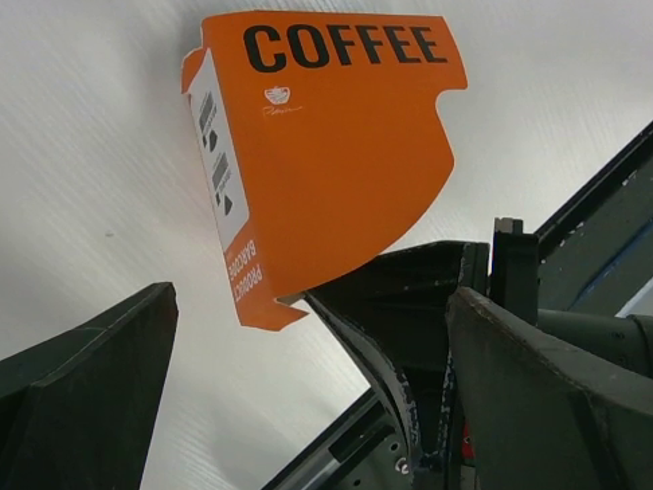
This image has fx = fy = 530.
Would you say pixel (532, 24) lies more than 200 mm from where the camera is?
yes
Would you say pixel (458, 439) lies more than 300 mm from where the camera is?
no
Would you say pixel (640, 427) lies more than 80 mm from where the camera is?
no
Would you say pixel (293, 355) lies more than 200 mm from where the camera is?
yes
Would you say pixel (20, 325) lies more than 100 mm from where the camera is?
yes
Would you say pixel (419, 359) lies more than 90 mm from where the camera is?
yes
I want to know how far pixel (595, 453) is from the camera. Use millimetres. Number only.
73
